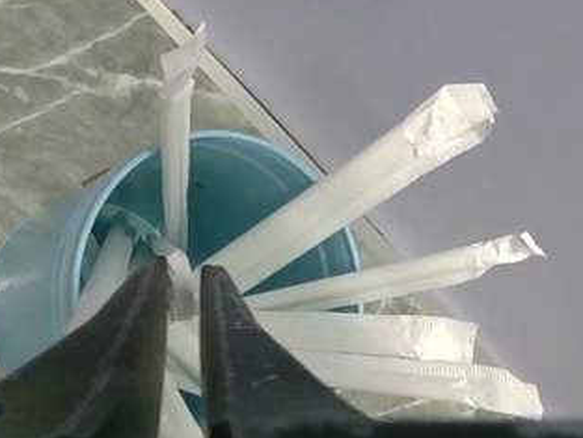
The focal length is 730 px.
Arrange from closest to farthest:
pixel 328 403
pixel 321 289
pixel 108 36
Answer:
pixel 328 403
pixel 321 289
pixel 108 36

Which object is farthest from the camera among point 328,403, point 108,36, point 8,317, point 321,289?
point 108,36

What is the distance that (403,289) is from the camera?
246 millimetres

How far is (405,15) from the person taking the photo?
12.65 inches

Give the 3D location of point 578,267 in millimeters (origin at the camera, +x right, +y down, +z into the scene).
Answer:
(143, 24, 383)

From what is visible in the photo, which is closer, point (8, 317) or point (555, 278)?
point (8, 317)

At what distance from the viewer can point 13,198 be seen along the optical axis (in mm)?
349

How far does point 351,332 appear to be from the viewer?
9.64 inches

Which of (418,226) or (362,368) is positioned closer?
(362,368)

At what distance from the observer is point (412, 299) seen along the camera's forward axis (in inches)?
18.57

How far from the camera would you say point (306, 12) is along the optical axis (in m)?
0.355

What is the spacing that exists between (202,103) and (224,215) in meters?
0.141

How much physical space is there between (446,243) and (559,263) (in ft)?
0.215

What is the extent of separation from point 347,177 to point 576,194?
0.490 feet

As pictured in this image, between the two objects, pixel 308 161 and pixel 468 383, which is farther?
pixel 308 161

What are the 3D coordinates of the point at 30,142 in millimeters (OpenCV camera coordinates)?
(-132, -39, 357)

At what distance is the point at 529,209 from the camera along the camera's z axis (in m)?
0.371

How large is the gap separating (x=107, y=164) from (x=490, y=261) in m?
0.219

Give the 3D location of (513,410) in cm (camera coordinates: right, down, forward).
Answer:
(6.4, 5.5, 22.1)

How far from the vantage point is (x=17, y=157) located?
35.2 cm

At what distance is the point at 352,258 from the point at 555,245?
0.541ft

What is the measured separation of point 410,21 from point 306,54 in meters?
0.072

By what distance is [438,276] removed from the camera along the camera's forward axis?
0.789 feet
